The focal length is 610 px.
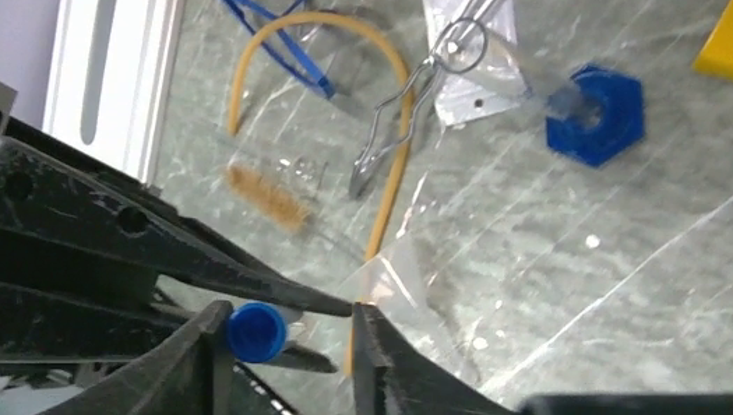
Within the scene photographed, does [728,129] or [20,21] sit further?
[20,21]

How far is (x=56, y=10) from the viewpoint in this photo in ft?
2.273

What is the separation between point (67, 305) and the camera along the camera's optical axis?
15.5 centimetres

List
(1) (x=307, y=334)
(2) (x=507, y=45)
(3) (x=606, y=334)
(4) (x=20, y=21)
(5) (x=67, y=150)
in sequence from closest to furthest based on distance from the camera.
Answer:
1. (5) (x=67, y=150)
2. (3) (x=606, y=334)
3. (2) (x=507, y=45)
4. (1) (x=307, y=334)
5. (4) (x=20, y=21)

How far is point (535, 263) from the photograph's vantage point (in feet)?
1.224

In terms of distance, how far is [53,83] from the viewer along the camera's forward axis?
2.224ft

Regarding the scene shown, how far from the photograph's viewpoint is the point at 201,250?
0.177m

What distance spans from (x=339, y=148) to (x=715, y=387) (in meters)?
0.280

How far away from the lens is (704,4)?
32.9 centimetres

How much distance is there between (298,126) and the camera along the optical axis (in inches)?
19.15

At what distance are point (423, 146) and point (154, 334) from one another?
27.9 centimetres

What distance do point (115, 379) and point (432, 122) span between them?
0.347m

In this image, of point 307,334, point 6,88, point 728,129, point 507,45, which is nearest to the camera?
point 6,88

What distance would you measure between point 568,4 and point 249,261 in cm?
25.7

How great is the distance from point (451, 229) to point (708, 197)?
146 mm

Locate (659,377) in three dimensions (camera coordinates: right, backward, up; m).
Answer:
(0.156, -0.332, -0.092)

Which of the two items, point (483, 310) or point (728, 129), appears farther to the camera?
point (483, 310)

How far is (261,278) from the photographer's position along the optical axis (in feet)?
0.613

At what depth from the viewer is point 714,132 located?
0.324 m

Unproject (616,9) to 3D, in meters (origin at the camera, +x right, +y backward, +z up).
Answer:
(0.138, -0.353, 0.110)

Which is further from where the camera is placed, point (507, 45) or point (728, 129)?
point (507, 45)

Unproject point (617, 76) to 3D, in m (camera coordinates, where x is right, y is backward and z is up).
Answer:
(0.136, -0.345, 0.071)

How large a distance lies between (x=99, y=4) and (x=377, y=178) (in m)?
0.397
